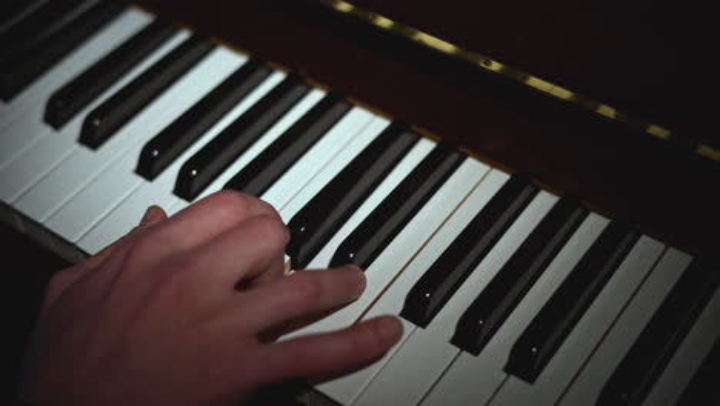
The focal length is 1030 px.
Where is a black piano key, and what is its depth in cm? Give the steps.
Position in the image: (570, 302)
Edge pixels: (514, 374), (628, 226)
Span in the image = sqrt((628 - 514)**2 + (374 - 226)**2) = 187 px
Actual span ~ 8.6 cm
Depth = focal length * actual span / span in the image = 1030 * 8.6 / 187 = 47.4 cm
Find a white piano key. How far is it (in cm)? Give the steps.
Position in the image: (125, 139)
Edge pixels: (23, 212), (242, 56)
Span in the image = sqrt((242 - 23)**2 + (212 - 56)**2) = 269 px
Actual span ~ 14.6 cm
Depth = focal length * actual span / span in the image = 1030 * 14.6 / 269 = 55.9 cm
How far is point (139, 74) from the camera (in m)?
0.59
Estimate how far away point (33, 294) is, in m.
0.68
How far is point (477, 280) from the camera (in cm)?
49.1
